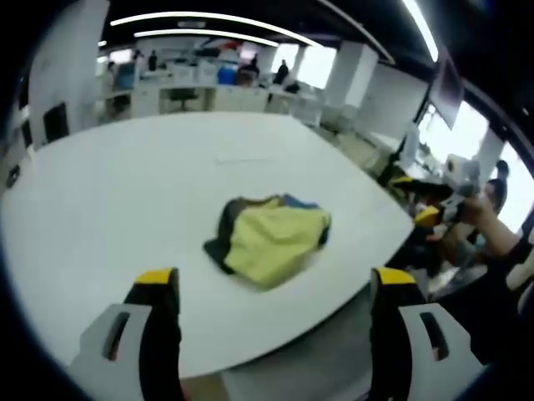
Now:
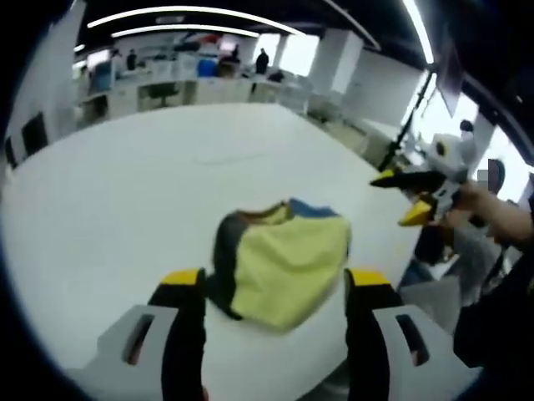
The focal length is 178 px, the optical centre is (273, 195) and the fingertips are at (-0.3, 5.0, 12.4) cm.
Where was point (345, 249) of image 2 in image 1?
[321, 232]
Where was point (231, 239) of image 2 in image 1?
[232, 214]
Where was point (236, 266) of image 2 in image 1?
[233, 232]
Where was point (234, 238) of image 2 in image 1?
[234, 214]
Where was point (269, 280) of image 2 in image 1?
[256, 246]
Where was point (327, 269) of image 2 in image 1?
[304, 244]
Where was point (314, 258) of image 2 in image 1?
[294, 235]
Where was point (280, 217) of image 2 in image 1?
[273, 204]
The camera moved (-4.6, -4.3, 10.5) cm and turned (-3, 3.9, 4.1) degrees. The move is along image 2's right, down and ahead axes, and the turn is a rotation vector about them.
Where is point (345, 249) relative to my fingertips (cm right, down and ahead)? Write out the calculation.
In image 1: (321, 232)
Lens distortion: too large to triangulate
Depth by eye ≈ 29.6 cm
Right of the camera ≈ 13.2 cm
Down from the camera ≈ 9.8 cm
Offset = (right, down, depth) - fingertips = (13.2, 9.8, 29.6) - (-0.3, 5.0, 12.4) = (13.5, 4.8, 17.2) cm
Is that point where the fingertips would close? no
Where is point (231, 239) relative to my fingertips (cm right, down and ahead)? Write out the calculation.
In image 1: (232, 214)
Lens distortion: small
Without the rotation = (232, 214) rotated by (3, -3.9, -4.1) degrees = (220, 208)
Disparity in y = 208 - 239 = -31 px
Pixels from centre = 208 - 195 = 13 px
Depth = (focal length · move down - pixels from centre · move ahead) / disparity = (178 · (-4.3) - 13 · 10.5) / (-31) = (-765.4 - 136.5) / (-31) = -901.9 / (-31) = 29.1 cm
Right of the camera ≈ -7.2 cm
Down from the camera ≈ 7.4 cm
Offset = (right, down, depth) - fingertips = (-7.2, 7.4, 29.1) - (-0.3, 5.0, 12.4) = (-6.9, 2.4, 16.7) cm
Is that point where the fingertips would close? no
